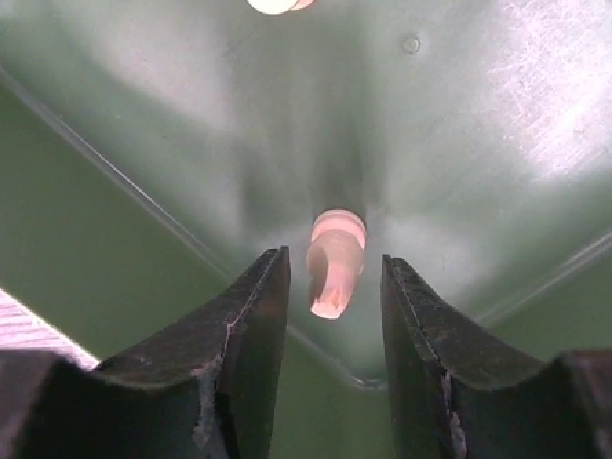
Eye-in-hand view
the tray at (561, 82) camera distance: 5.6 in.
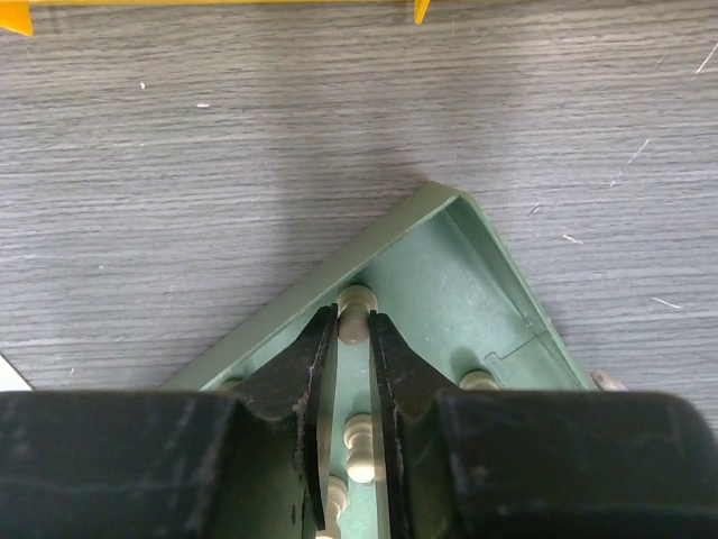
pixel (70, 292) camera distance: 6.8 in.
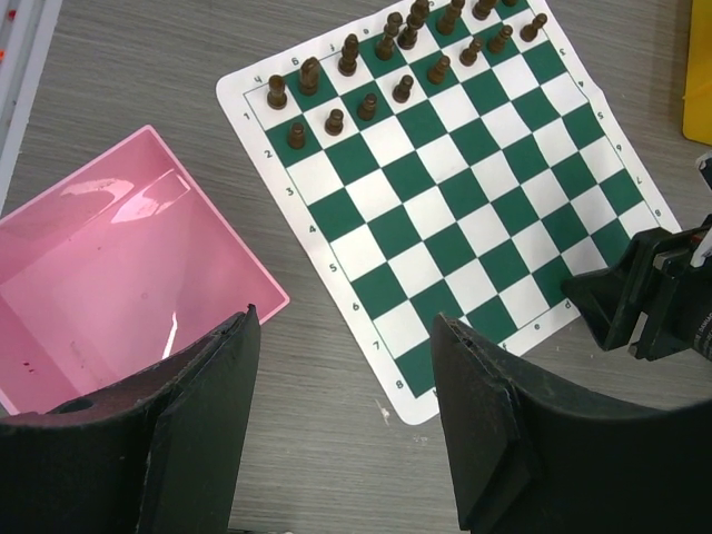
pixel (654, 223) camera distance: 16.6 in.
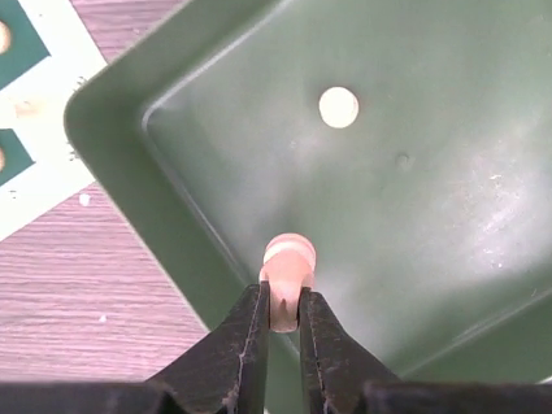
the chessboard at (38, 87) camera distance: 9.8 in.
